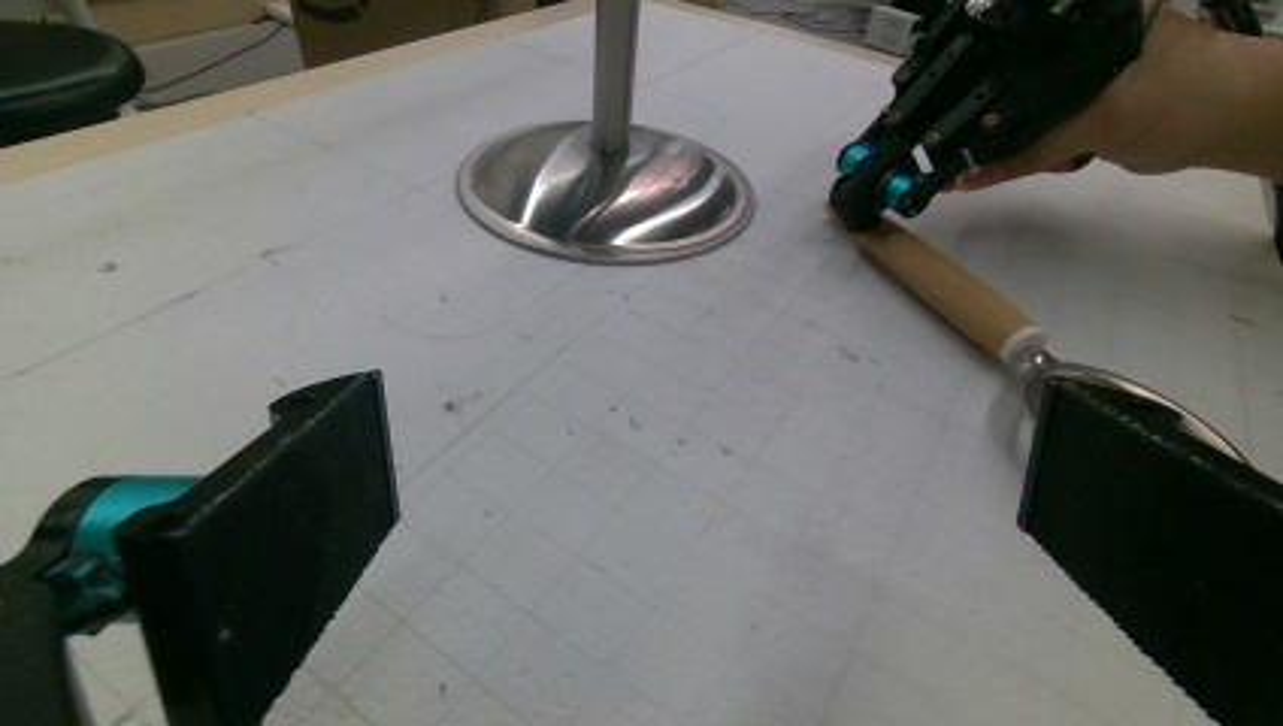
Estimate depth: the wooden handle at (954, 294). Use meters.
Seen from the camera, the wooden handle at (954, 294) lies at a depth of 0.26 m.
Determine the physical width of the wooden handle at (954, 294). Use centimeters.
Side to side, the width of the wooden handle at (954, 294) is about 2 cm.
